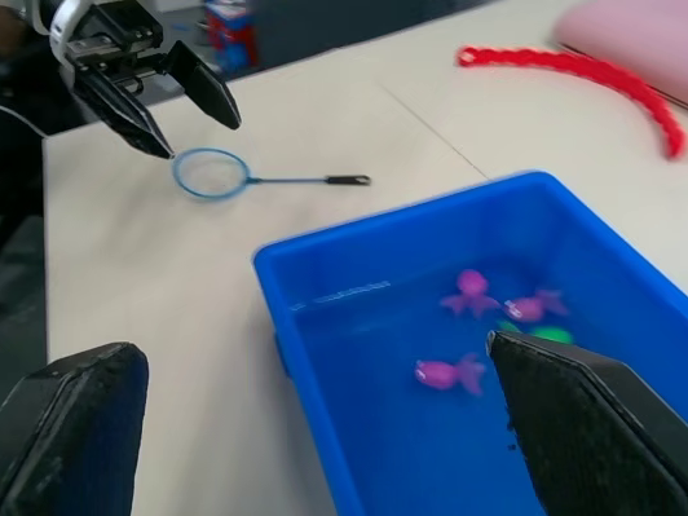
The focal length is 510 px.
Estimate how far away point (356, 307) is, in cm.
33.2
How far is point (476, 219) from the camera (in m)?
0.306
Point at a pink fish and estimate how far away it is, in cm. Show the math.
Pixel: (440, 375)
Opposite edges: (415, 367), (480, 374)
Size in pixels = √((480 - 415)² + (374 - 367)²) = 65 px
Physical size ≈ 3.9 cm
Depth = focal length · physical size / size in pixels = 510 · 3.9 / 65 = 30.6 cm
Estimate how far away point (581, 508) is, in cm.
7.1
